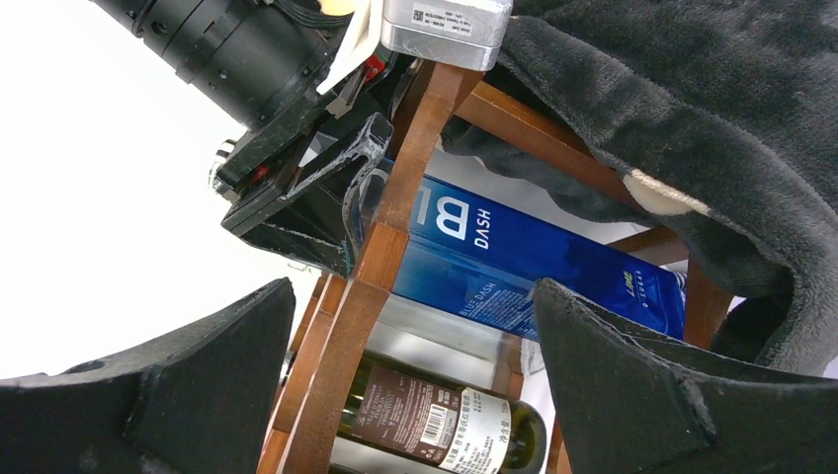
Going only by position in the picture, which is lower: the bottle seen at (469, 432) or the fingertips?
The bottle seen at (469, 432) is lower in the picture.
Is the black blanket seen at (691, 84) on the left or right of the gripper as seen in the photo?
Right, that's it.
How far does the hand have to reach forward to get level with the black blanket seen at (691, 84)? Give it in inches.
Roughly 4.0 inches ahead of the tips.
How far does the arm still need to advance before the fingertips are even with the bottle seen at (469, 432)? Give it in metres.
About 0.013 metres.
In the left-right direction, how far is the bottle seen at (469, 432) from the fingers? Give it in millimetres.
43 millimetres to the right to line up with the bottle seen at (469, 432).
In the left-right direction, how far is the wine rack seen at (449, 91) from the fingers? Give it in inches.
Something like 0.7 inches to the right.
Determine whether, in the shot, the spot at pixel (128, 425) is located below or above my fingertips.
In the shot, the spot at pixel (128, 425) is below the fingertips.
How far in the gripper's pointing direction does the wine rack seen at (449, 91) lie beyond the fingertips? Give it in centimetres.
10.2 centimetres in the pointing direction.
